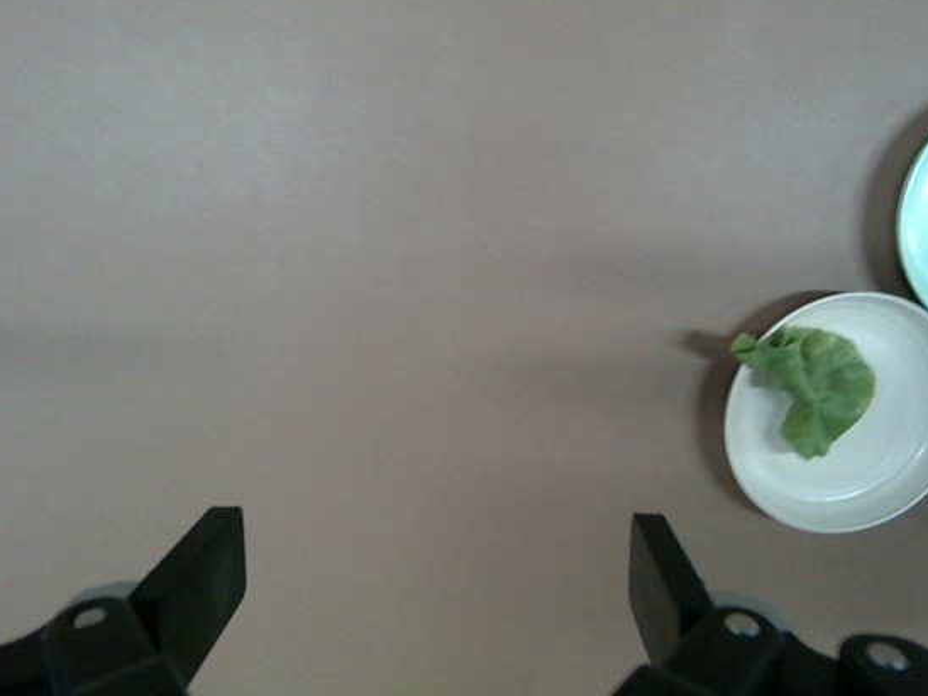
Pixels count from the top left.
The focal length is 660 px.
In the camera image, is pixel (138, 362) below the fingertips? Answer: no
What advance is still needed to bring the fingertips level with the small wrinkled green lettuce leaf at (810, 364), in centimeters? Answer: 34 centimeters
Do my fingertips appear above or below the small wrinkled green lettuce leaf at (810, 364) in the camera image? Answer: below
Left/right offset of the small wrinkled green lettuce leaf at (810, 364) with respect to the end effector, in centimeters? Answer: 27 centimeters to the right
